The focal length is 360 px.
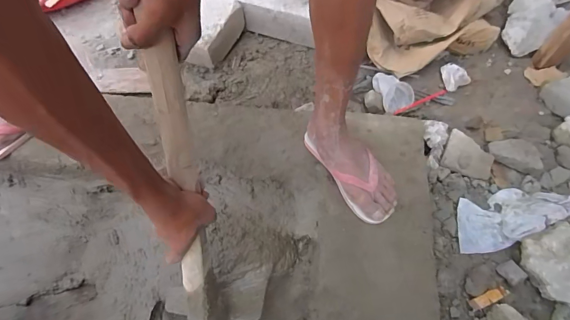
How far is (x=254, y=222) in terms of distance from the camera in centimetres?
67.5

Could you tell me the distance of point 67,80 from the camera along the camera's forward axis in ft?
0.962

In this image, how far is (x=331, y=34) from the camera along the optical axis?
19.76 inches

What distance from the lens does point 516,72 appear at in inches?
36.08

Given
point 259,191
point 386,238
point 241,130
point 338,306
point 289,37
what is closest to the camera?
point 338,306

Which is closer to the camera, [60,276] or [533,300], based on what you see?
[533,300]

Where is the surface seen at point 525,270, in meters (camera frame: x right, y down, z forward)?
(0.429, 0.198, 0.615)

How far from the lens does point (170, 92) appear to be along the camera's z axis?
1.288 feet

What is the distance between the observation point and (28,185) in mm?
815

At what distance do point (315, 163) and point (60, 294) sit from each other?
1.826 feet

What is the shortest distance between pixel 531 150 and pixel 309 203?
1.627ft

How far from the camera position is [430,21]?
91.6cm

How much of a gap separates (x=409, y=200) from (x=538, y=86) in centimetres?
52.1

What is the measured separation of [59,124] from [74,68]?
0.173 feet

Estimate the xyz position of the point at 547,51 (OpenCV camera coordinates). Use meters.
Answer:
(0.683, -0.283, 0.901)

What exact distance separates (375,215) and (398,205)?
2.33 inches

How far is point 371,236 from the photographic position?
0.628 metres

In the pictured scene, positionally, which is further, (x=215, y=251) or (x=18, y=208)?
(x=18, y=208)

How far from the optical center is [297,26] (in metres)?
1.013

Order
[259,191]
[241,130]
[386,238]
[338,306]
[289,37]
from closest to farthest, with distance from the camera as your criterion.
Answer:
[338,306]
[386,238]
[259,191]
[241,130]
[289,37]

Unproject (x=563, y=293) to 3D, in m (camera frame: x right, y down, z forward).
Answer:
(0.460, 0.221, 0.566)

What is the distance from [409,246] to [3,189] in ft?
2.875

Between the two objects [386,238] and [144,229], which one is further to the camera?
[144,229]
